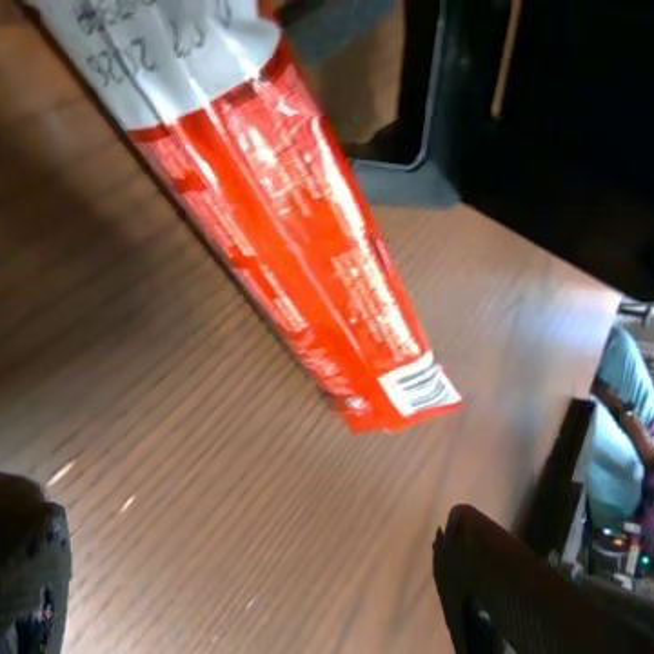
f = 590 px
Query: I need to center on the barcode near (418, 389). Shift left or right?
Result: Right, I think.
